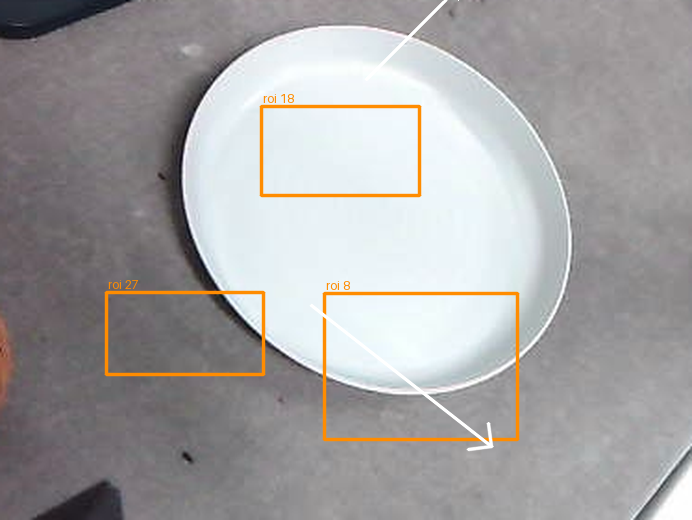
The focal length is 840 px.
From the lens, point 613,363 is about 41.0 cm away.
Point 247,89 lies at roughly 40.0 cm from the camera.
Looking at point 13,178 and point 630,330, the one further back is point 630,330.
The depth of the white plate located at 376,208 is 40.2 cm.
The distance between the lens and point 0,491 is 31.1 cm.
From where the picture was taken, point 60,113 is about 37.7 cm away.
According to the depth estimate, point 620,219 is 44.9 cm from the camera.
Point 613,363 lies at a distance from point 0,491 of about 27.6 cm.
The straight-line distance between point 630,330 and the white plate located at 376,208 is 14.7 cm.
